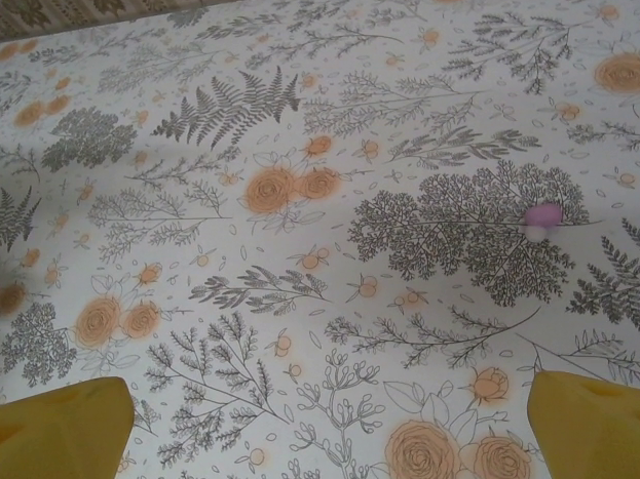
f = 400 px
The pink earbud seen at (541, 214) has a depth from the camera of 246 millimeters.
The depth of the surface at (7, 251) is 387 millimeters.
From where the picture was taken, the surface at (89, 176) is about 403 millimeters away.
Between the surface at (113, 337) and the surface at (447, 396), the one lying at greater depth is the surface at (113, 337).
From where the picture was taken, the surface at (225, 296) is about 298 millimeters away.
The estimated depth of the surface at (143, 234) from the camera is 348 millimeters.
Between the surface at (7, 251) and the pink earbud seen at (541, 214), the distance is 462 millimeters.
